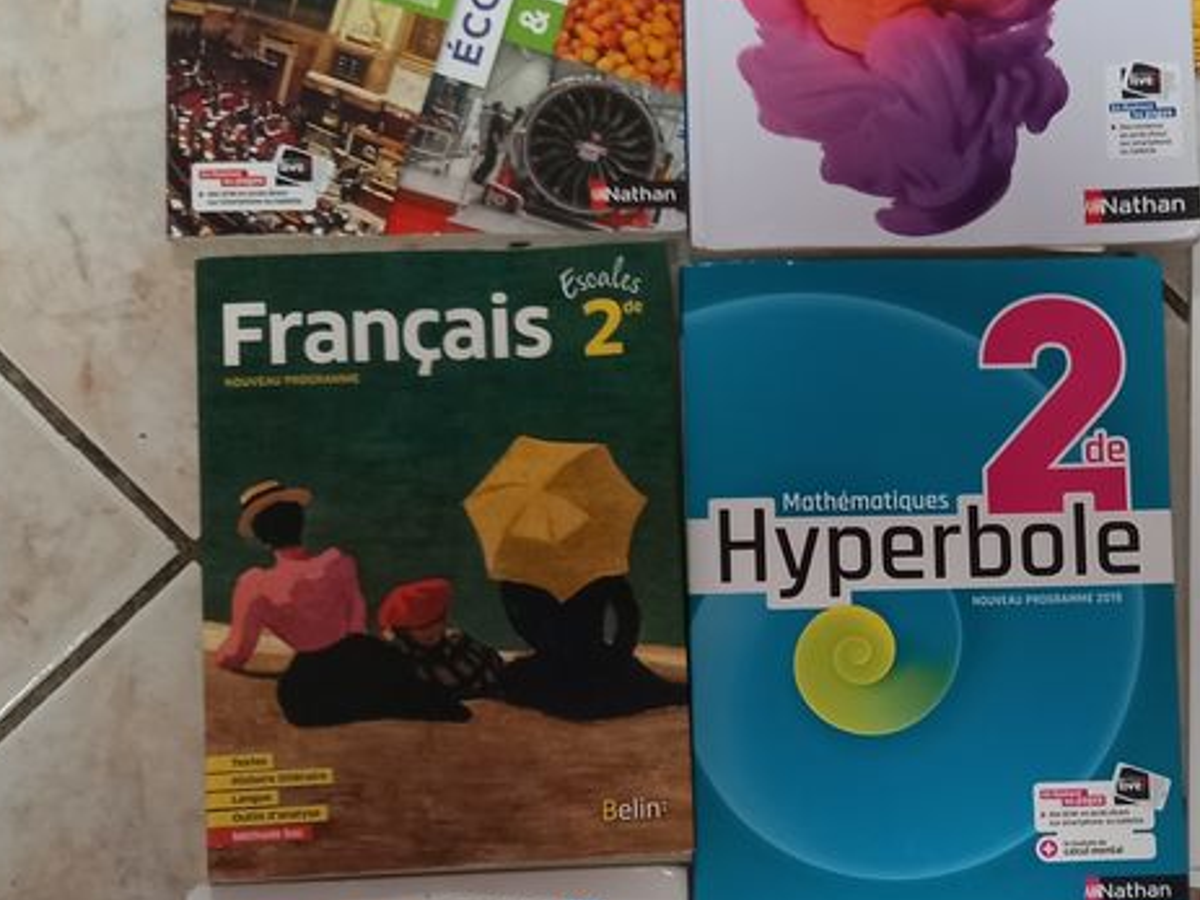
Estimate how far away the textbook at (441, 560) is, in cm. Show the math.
Edge pixels: (441, 244), (441, 871)
True span ≈ 25.4 cm
Apparent span = 871 - 244 = 627 px
Focal length ≈ 1870 px
Distance = focal length × true span / apparent span = 1870 × 25.4 / 627 = 75.8 cm
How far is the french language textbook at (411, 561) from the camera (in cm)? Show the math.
Edge pixels: (442, 245), (442, 873)
True span ≈ 25.4 cm
Apparent span = 873 - 245 = 628 px
Distance = focal length × true span / apparent span = 1870 × 25.4 / 628 = 75.6 cm
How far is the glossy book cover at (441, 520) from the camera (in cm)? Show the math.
Edge pixels: (441, 244), (441, 871)
True span ≈ 25.4 cm
Apparent span = 871 - 244 = 627 px
Distance = focal length × true span / apparent span = 1870 × 25.4 / 627 = 75.8 cm
